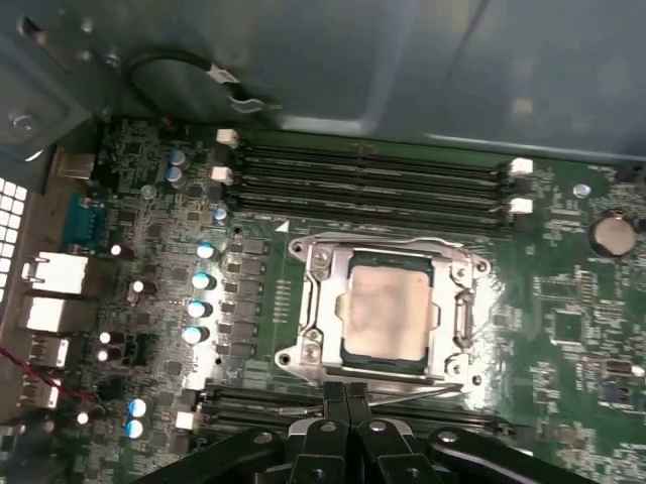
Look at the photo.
(1) camera to the coin battery located at column 614, row 233 distance pls
(A) 201 millimetres
(B) 133 millimetres
(C) 305 millimetres
Solution: (A)
(2) 79 millimetres: is the cpu cover located at column 320, row 297 farther than that from the camera?
(A) No
(B) Yes
Solution: (B)
(3) Find the depth of the thin locking lever located at column 447, row 389.
(A) 47 millimetres
(B) 95 millimetres
(C) 23 millimetres
(D) 191 millimetres
Solution: (D)
(4) Depth to the spot at column 165, row 364, please.
(A) 112 millimetres
(B) 195 millimetres
Solution: (B)
